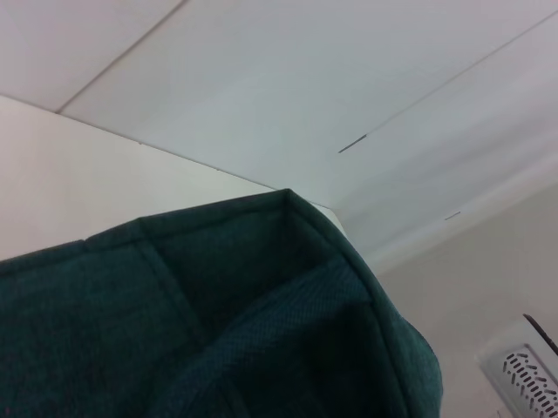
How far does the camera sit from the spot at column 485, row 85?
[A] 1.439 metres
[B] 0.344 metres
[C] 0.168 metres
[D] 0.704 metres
[D] 0.704 metres
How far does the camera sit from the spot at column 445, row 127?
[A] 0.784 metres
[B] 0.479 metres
[A] 0.784 metres
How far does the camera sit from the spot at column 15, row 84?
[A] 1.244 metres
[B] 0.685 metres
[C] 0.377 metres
[C] 0.377 metres
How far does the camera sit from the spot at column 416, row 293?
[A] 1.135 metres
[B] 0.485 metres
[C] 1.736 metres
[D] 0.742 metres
[C] 1.736 metres
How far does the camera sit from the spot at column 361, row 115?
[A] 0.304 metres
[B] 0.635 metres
[B] 0.635 metres
